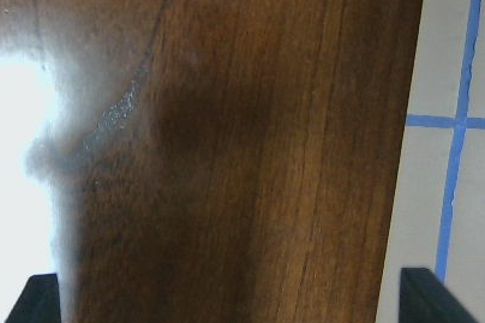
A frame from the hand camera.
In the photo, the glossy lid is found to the left of the gripper.
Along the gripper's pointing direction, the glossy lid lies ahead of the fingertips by 4.0 inches.
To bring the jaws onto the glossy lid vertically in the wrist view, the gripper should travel 2.1 inches up.
